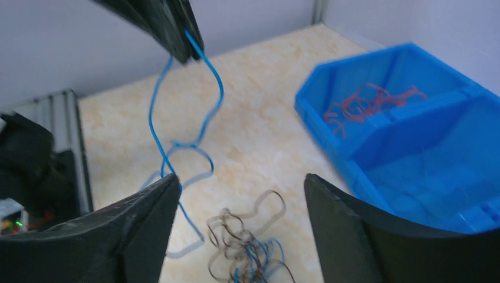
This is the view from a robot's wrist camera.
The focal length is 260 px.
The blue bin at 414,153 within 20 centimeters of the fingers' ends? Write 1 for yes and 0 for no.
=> 0
